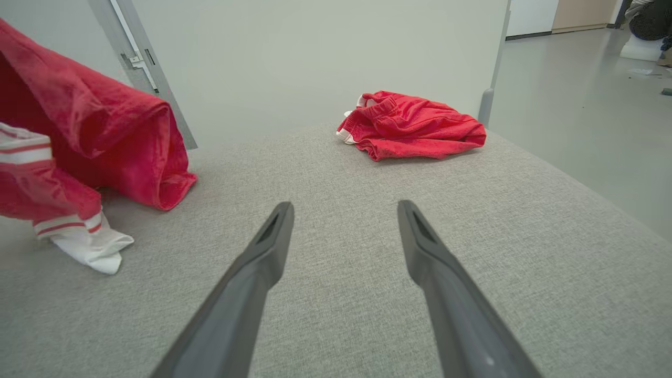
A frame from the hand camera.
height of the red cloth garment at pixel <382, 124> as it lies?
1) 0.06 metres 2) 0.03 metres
1)
